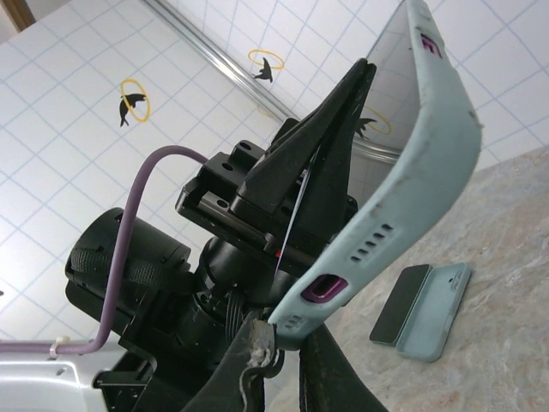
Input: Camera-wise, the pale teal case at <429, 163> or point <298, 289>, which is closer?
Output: the pale teal case at <429, 163>
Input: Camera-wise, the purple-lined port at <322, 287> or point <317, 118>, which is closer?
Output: the purple-lined port at <322, 287>
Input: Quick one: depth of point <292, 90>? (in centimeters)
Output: around 82.0 cm
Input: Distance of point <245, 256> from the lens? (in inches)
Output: around 6.9 in
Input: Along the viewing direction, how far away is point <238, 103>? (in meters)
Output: around 0.874 m
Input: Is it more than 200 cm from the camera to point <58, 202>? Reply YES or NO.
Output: NO
